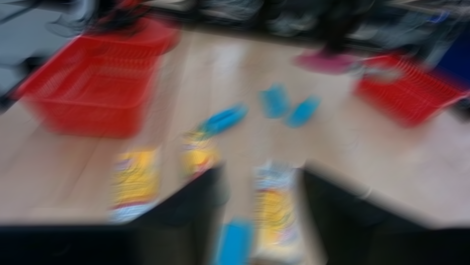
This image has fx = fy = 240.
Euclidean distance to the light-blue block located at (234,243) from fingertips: 4.5 in.
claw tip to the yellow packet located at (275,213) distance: 4.8 in.
